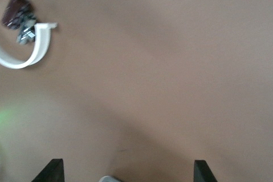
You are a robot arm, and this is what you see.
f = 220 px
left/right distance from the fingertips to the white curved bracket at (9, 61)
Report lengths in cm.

Left by 26.1 cm

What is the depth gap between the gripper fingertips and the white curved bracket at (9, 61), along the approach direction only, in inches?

11.4 in

